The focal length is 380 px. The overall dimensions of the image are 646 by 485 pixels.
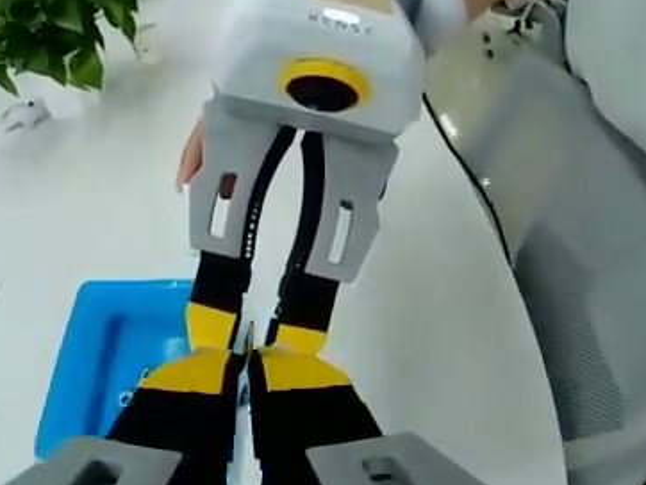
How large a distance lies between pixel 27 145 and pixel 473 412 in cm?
77.0

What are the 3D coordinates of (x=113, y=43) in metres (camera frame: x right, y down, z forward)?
(-0.578, -0.558, 0.829)

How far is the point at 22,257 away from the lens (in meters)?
0.35

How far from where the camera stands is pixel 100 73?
489 mm

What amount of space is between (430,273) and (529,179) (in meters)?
0.17

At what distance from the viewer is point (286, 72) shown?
10.3 cm

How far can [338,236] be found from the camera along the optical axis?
0.15m

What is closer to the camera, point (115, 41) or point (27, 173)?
point (27, 173)

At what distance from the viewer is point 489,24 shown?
105.45 inches

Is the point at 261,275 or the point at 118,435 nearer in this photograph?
the point at 118,435

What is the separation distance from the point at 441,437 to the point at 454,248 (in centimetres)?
18.6

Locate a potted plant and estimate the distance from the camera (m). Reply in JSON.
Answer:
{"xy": [47, 9], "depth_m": 0.359}

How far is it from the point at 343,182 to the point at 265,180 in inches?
1.34

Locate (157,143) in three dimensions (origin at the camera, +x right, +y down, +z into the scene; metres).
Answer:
(-0.239, -0.142, 0.496)

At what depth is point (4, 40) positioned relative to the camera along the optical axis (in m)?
0.36

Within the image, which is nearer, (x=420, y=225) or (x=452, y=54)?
(x=420, y=225)

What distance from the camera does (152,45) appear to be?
2.211ft

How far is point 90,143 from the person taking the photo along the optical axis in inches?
19.92
